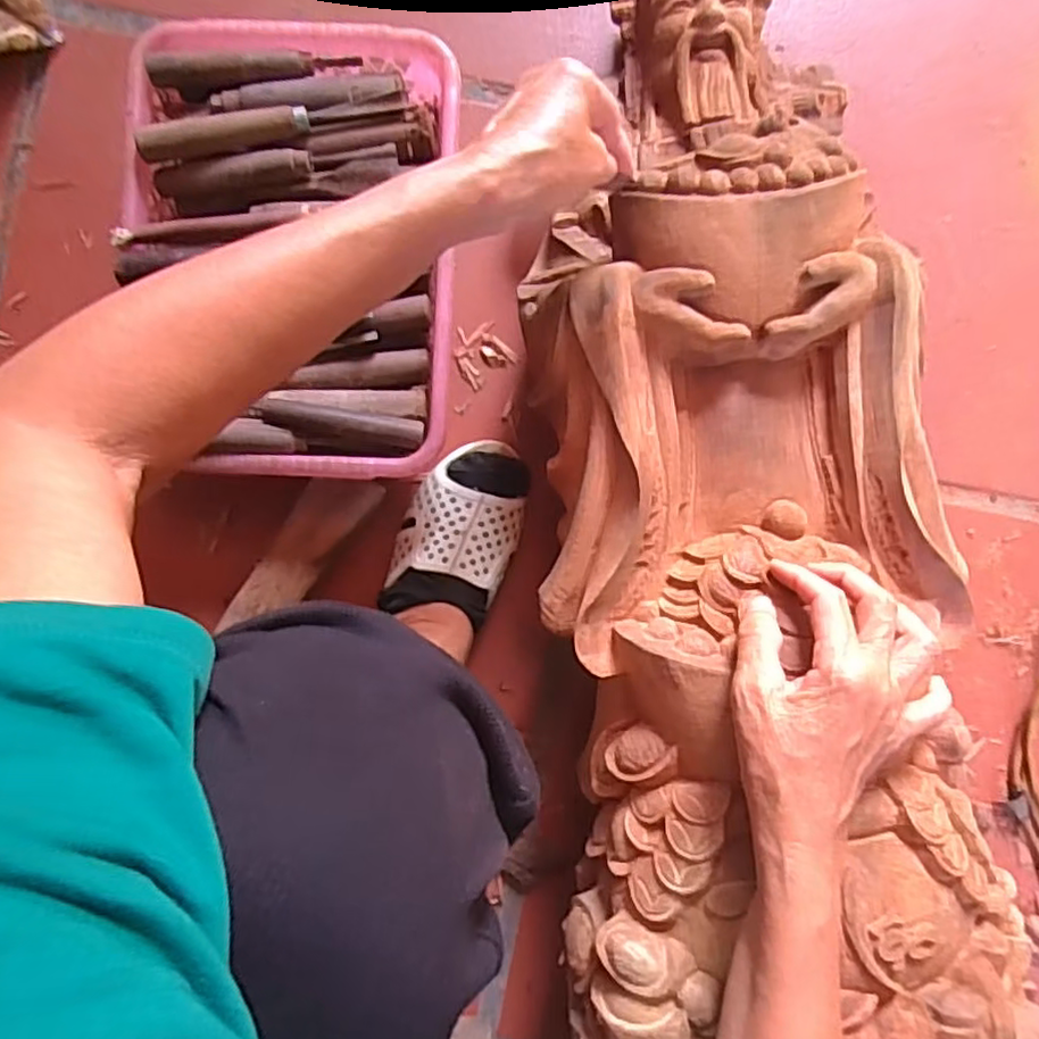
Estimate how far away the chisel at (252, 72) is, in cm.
51.9
